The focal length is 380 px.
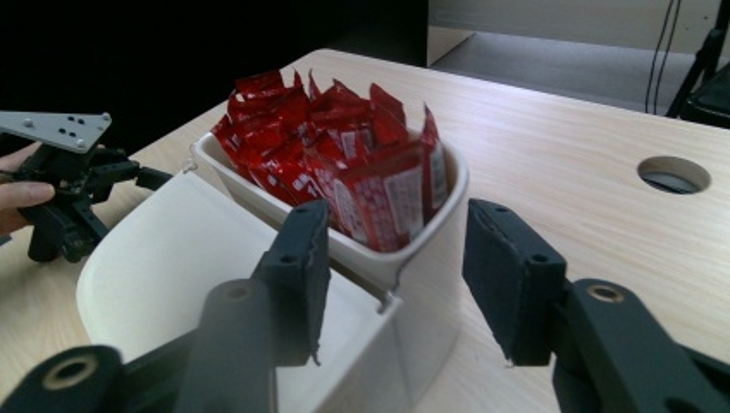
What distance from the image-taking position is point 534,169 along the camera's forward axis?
0.35 meters

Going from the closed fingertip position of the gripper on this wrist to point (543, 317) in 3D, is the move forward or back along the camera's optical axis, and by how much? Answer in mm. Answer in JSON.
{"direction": "back", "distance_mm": 39}

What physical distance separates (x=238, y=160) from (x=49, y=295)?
309 mm

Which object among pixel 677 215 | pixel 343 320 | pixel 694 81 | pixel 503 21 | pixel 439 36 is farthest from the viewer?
pixel 439 36

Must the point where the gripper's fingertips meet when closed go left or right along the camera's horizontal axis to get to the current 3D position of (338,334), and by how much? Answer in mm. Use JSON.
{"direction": "left", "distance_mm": 18}

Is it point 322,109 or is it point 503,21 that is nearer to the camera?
point 322,109

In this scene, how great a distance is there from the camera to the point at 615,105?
146.6 centimetres

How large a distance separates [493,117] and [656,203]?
0.18m

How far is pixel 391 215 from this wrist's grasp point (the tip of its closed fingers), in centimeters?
2.3

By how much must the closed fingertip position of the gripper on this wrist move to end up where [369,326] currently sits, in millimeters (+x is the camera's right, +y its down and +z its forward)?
(-7, 37, 22)

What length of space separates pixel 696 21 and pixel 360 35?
1.03m

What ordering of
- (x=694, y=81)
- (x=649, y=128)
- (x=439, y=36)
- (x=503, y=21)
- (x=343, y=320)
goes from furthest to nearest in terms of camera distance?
(x=439, y=36)
(x=503, y=21)
(x=694, y=81)
(x=649, y=128)
(x=343, y=320)

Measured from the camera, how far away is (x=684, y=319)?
231 millimetres

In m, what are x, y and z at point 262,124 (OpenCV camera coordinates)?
(-0.053, -0.043, 0.196)

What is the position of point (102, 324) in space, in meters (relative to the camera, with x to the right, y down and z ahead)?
(-0.120, 0.054, 0.170)

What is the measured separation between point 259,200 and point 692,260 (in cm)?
29.2

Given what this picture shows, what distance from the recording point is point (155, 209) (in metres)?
0.21

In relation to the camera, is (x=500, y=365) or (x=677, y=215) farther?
(x=677, y=215)

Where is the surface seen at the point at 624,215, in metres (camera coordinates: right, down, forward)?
(0.207, 0.008, 0.296)

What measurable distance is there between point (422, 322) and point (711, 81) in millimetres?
1003

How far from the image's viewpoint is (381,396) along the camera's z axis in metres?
0.17

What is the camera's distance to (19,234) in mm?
432

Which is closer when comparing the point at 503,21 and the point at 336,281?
the point at 336,281

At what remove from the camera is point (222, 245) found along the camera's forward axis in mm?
185

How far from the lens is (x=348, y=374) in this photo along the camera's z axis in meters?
0.13

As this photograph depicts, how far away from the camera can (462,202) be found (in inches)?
6.23

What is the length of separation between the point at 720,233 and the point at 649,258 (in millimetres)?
58
